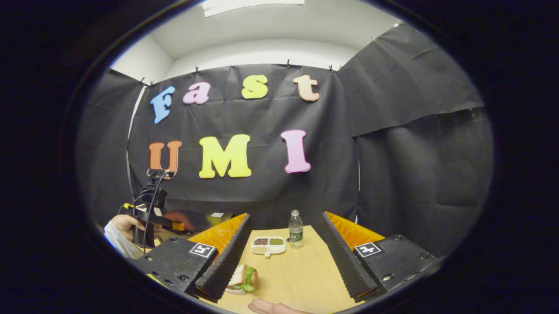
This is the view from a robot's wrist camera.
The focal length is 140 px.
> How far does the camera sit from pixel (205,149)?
about 82.3 cm
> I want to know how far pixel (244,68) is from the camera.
about 88.3 cm
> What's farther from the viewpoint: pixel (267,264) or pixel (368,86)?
pixel (368,86)
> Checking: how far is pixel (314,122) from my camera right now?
about 88.9 cm
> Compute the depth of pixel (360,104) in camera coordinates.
about 75.5 cm
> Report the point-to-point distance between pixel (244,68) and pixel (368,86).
about 94.1 cm
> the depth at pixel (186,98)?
about 80.6 cm
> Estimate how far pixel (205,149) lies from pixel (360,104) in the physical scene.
about 107.8 cm
